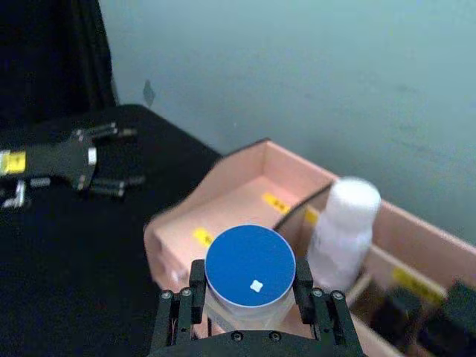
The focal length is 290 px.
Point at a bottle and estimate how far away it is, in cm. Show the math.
Pixel: (341, 241)
Endpoints: (316, 224), (370, 245)
Apparent size = √((370 - 316)² + (245 - 224)²) = 58 px
True size ≈ 4.3 cm
Distance = focal length × true size / apparent size = 290 × 4.3 / 58 = 21.5 cm
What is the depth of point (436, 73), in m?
0.296
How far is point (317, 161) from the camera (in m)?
0.452
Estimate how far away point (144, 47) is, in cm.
71.2
